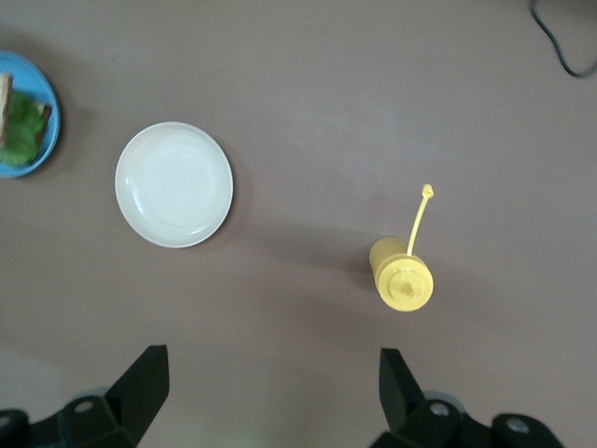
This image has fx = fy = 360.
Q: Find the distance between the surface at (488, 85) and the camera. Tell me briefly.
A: Maybe 52.0 centimeters.
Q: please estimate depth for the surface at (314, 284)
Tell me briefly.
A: About 58.7 centimeters.
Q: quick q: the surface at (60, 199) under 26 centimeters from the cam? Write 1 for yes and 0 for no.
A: 0
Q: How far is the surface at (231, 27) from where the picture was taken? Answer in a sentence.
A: The camera is 55.7 centimeters from the surface at (231, 27).
